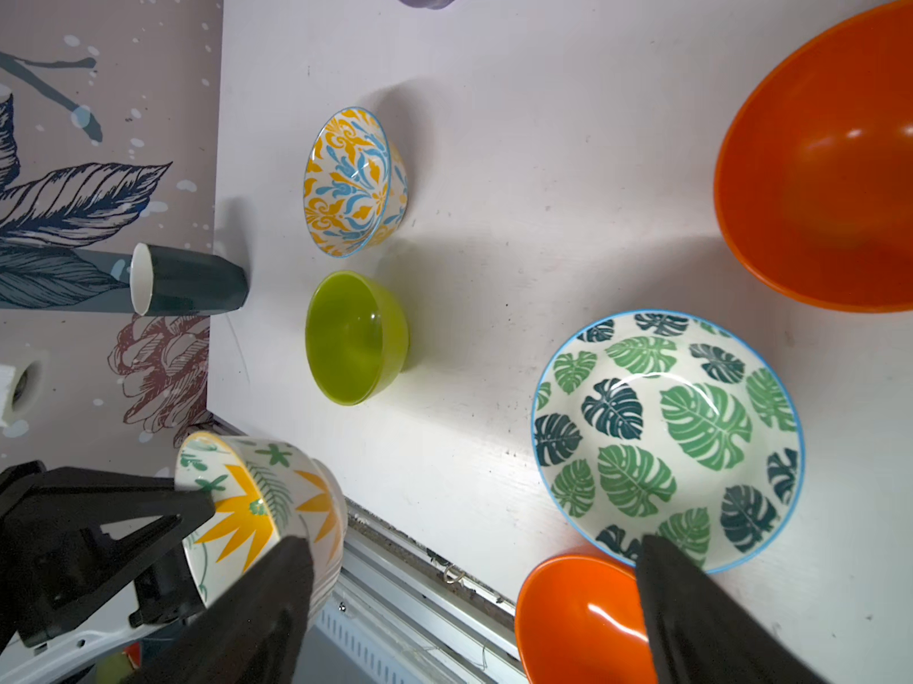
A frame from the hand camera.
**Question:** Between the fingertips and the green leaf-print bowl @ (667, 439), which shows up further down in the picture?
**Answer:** the fingertips

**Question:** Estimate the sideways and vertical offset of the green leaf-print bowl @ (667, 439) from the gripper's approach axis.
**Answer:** 11.2 centimetres right; 6.1 centimetres down

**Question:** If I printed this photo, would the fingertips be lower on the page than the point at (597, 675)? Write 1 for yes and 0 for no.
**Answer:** 0

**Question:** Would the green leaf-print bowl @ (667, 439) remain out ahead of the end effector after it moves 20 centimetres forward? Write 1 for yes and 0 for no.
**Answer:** 0

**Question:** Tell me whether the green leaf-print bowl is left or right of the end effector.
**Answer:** right

